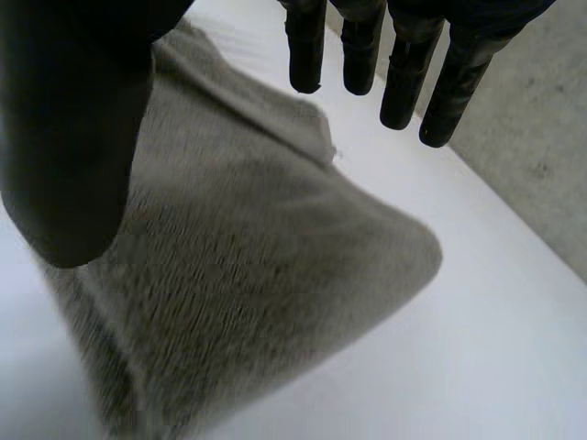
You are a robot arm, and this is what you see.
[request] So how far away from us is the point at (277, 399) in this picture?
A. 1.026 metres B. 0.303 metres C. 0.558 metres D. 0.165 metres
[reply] D. 0.165 metres
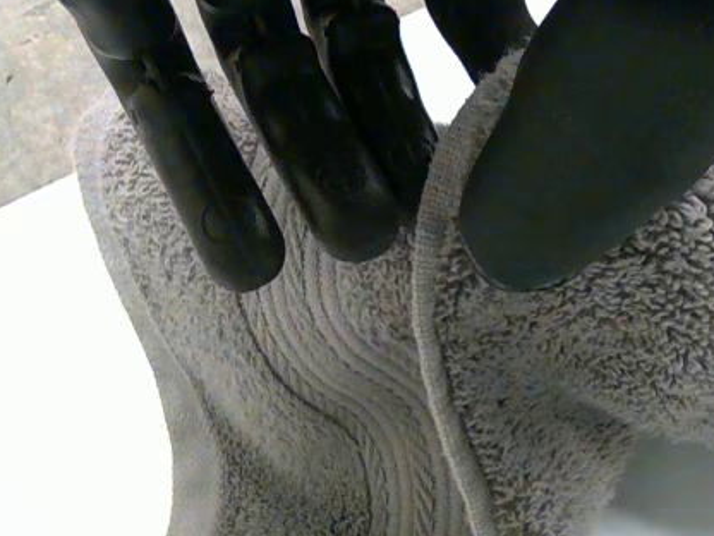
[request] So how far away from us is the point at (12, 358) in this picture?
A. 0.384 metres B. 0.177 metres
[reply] A. 0.384 metres
